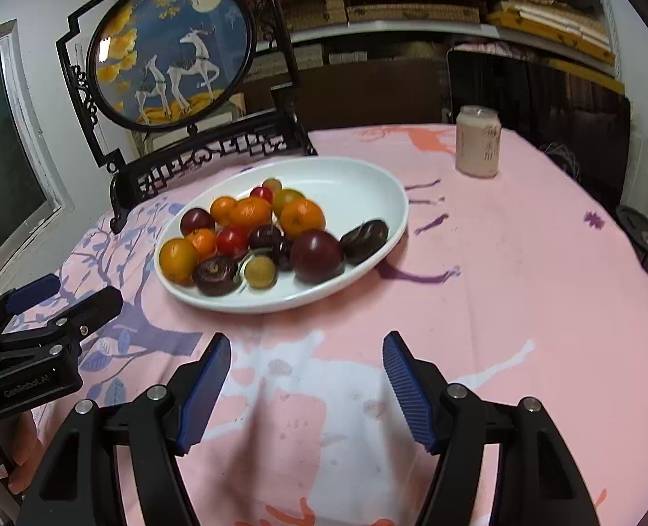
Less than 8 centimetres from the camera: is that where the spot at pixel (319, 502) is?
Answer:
no
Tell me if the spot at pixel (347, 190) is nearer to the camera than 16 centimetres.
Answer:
no
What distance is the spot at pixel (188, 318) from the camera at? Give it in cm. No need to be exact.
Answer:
22 centimetres
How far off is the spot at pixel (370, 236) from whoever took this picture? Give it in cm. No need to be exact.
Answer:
21 centimetres
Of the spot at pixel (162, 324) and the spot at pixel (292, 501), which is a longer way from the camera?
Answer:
the spot at pixel (162, 324)
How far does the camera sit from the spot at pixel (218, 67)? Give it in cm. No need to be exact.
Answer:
35 centimetres
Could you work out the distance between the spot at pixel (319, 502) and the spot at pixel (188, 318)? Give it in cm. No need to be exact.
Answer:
18 centimetres
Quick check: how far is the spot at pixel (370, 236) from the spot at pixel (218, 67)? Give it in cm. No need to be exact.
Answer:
40 centimetres
